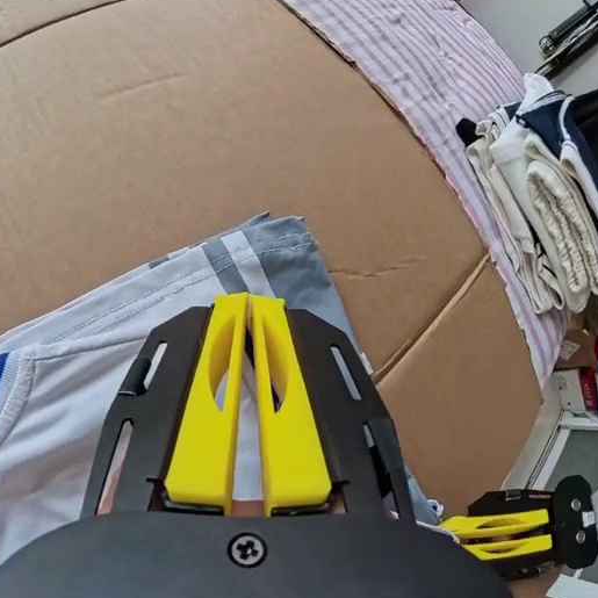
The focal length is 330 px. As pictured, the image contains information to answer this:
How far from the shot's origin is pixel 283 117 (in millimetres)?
320

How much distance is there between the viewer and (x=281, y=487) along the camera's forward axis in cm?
6.4

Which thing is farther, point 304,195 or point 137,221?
point 304,195

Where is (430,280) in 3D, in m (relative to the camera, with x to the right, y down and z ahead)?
(0.150, -0.021, 0.361)

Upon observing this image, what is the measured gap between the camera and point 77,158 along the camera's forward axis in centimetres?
22.5

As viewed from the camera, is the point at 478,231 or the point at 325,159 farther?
the point at 478,231

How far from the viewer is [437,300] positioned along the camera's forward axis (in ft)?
1.19

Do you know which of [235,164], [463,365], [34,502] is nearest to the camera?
[34,502]

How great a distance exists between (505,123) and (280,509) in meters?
0.67

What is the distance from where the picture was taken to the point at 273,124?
12.32 inches

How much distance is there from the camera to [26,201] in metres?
0.20

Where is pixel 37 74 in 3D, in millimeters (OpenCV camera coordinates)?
(-259, -239, 217)

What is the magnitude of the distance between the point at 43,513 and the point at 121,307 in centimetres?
17.7

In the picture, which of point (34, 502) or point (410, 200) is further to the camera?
point (410, 200)

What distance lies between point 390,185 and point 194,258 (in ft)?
0.80

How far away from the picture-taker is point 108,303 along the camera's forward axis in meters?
0.21

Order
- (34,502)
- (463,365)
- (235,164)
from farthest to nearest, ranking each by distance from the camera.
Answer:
1. (463,365)
2. (235,164)
3. (34,502)

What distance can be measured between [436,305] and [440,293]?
0.059ft

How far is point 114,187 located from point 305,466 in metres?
0.26

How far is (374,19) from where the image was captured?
1.632 feet

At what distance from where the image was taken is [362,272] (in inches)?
12.72

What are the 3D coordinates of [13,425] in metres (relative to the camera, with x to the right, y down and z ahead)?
(-0.196, 0.092, 0.161)

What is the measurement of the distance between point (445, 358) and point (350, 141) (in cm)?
26.6
